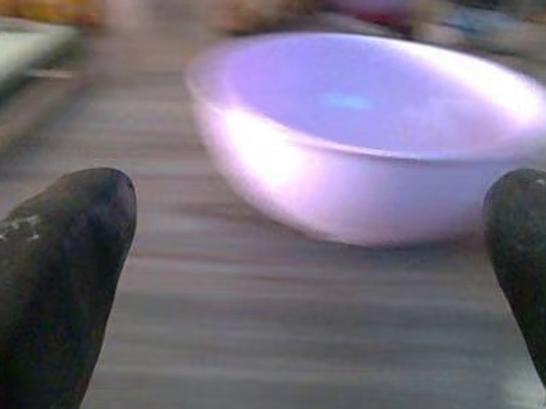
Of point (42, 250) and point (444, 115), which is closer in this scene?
point (42, 250)

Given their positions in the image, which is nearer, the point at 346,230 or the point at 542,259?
the point at 542,259

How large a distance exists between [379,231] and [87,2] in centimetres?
36.3

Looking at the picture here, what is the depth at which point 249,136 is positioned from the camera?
211 millimetres

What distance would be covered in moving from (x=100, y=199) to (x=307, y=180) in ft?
0.403

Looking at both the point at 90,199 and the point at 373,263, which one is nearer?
the point at 90,199

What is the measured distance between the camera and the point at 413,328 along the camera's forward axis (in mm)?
212

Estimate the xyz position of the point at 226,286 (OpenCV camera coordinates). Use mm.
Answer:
(-19, 32, 225)

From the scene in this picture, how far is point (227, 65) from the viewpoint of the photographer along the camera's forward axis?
258mm

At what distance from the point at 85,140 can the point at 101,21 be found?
0.198 metres

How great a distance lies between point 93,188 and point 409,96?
0.781ft

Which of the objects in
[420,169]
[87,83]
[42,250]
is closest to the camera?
[42,250]

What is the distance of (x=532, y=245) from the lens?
0.269 feet

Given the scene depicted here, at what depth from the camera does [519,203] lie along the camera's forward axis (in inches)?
3.53

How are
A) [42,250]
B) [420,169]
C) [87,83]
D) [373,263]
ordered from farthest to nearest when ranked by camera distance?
[87,83], [373,263], [420,169], [42,250]

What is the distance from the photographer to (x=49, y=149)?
0.988 ft

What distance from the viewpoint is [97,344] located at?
8.7cm

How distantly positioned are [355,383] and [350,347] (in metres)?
0.016

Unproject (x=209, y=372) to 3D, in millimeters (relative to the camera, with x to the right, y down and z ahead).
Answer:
(-21, 55, 189)

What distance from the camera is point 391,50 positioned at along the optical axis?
29.3cm

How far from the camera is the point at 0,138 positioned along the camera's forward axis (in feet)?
0.985

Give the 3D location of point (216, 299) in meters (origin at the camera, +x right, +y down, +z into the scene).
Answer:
(-0.022, 0.036, 0.220)

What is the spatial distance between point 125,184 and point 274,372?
11.2 centimetres
